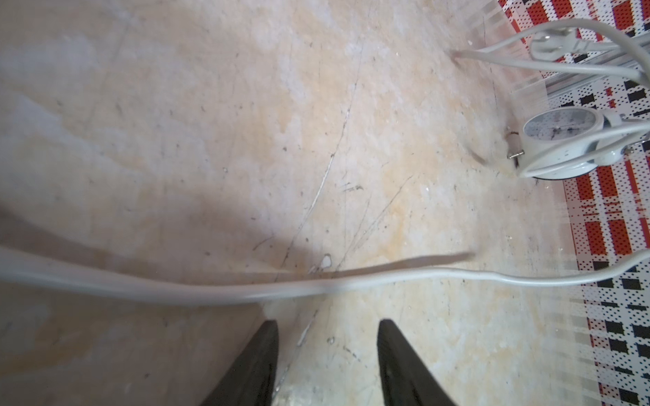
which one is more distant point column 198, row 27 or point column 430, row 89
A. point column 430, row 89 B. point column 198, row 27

A

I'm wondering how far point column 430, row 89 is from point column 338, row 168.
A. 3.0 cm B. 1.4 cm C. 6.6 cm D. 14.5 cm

D

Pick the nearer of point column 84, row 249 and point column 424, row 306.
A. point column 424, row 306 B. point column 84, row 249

B

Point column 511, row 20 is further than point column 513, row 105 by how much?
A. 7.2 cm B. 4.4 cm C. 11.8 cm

C

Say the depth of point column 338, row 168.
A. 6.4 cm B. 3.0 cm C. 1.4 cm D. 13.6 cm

D

